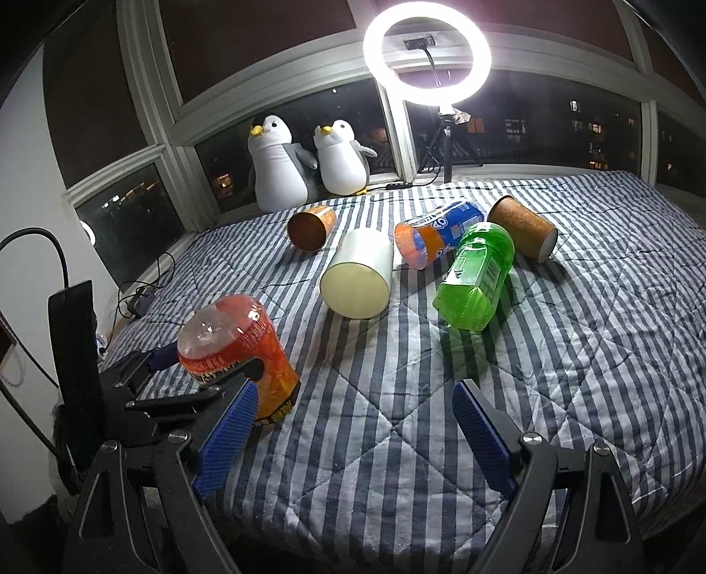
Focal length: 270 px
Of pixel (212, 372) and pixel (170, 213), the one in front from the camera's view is pixel (212, 372).
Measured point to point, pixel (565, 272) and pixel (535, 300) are 3.2 inches apart.
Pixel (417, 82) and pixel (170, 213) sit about 35.2 inches from each other.
